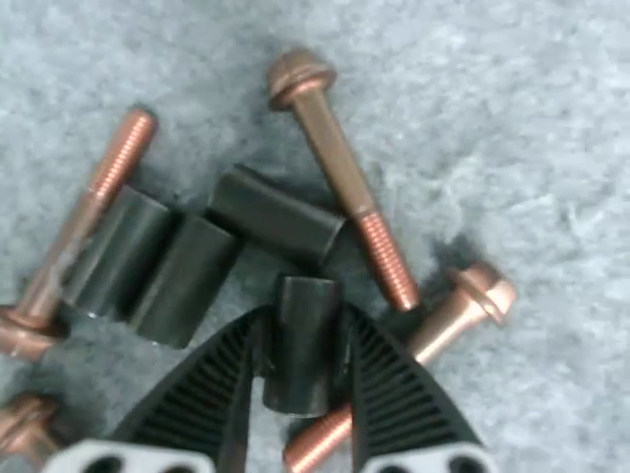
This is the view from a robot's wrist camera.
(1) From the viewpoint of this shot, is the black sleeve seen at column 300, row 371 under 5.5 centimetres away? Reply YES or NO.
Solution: NO
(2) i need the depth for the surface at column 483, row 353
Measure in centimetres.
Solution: ~11.9 centimetres
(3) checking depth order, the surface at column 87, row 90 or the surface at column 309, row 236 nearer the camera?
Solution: The surface at column 309, row 236
